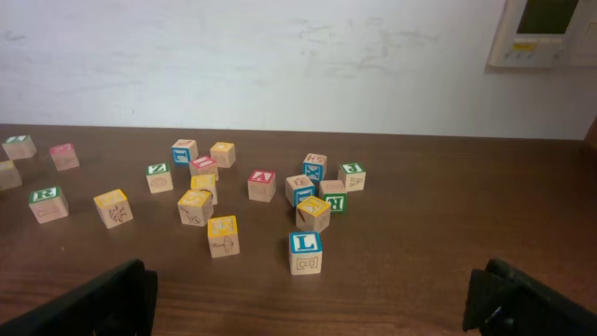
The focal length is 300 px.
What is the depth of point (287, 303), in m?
0.279
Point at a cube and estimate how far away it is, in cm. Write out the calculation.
Position in the image: (48, 204)
Edges: (44, 189), (52, 219)
Span in pixels = √((52 − 44)² + (219 − 189)²) = 31 px
Real span ≈ 3.9 cm
Distance = focal length × real span / span in pixels = 300 × 3.9 / 31 = 37.7 cm
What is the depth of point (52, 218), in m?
0.380
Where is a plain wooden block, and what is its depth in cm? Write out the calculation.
Position in the image: (113, 205)
Edges: (108, 192), (119, 224)
Span in pixels = √((119 − 108)² + (224 − 192)²) = 34 px
Real span ≈ 4.2 cm
Distance = focal length × real span / span in pixels = 300 × 4.2 / 34 = 37.1 cm
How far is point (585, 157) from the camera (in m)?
0.577
